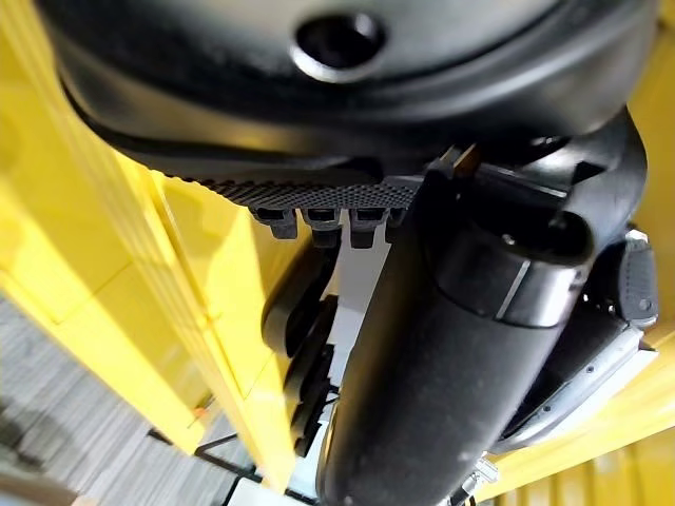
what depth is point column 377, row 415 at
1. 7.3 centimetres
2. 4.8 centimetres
1
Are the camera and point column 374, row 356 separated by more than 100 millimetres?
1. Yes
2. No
2
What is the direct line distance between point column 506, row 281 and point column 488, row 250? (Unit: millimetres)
6 millimetres
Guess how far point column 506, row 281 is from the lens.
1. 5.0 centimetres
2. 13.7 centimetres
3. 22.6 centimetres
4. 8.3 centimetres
1
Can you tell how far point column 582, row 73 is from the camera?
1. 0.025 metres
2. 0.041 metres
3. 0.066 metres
2
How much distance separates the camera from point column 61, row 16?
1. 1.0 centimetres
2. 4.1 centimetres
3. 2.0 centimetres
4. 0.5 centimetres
2
